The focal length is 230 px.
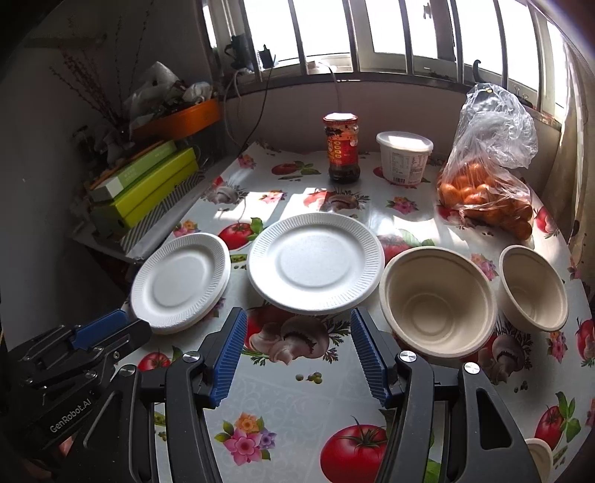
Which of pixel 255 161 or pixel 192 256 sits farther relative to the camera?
pixel 255 161

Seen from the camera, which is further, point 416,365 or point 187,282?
point 187,282

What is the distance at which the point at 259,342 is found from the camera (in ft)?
0.776

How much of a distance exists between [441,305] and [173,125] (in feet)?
2.283

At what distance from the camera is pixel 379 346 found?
0.269ft

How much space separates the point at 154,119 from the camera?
492mm

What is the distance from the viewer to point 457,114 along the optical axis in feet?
1.305

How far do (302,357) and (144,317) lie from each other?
0.229 meters

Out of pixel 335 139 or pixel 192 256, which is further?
pixel 335 139

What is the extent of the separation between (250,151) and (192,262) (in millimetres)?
363

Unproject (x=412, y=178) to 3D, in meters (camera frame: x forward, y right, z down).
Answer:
(0.398, 0.232, -0.149)

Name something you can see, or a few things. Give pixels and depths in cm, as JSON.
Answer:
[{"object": "white tub", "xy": [404, 158], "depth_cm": 36.7}, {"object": "sauce jar", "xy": [341, 151], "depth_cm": 39.6}]

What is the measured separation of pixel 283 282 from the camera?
27.8cm

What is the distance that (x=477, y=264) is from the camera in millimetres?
251

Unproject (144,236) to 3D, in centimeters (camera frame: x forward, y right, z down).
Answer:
(44.7, -35.2, -3.7)

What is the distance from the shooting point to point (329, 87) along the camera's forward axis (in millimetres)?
484

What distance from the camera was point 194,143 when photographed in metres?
0.571

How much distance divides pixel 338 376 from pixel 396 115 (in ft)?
1.943
